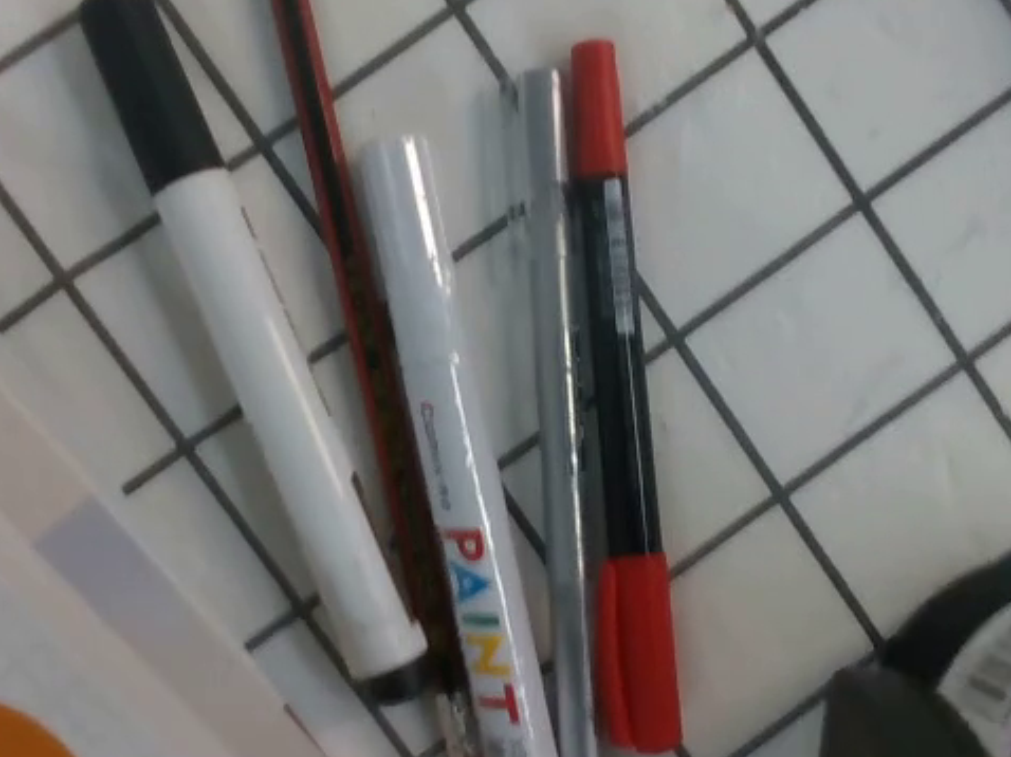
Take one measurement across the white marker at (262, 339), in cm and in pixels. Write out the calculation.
Actual span ≈ 1.6 cm
Endpoints: (218, 358), (292, 327)
Span in the image = √((292 - 218)² + (358 - 327)²) = 80 px
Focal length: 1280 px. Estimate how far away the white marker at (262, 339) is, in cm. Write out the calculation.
Depth = focal length · actual span / span in the image = 1280 · 1.6 / 80 = 25.6 cm
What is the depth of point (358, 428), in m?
0.261
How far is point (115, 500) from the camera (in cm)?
25.7
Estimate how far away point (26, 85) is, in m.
0.254
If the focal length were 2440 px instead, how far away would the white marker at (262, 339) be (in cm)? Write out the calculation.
Depth = focal length · actual span / span in the image = 2440 · 1.6 / 80 = 48.8 cm
